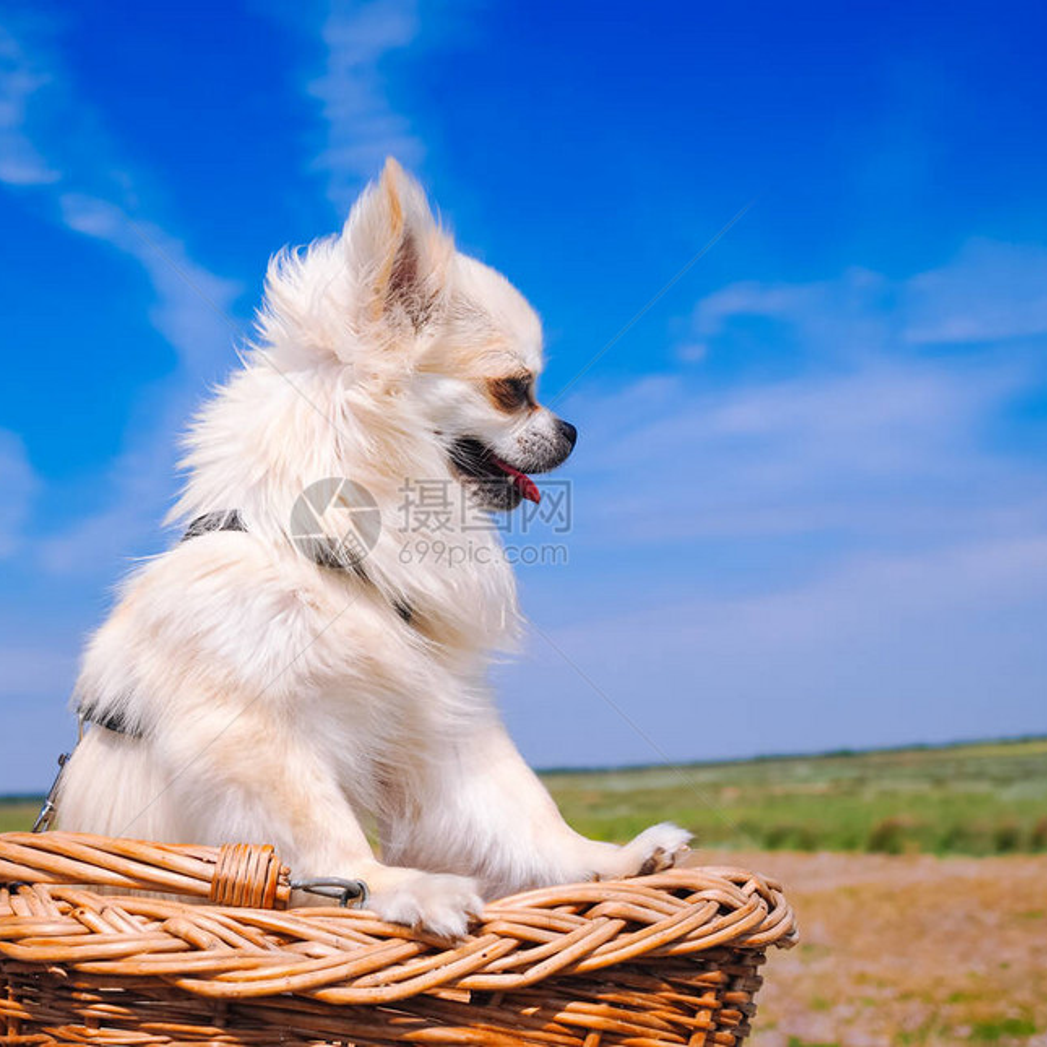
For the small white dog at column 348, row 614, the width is 167 millimetres.
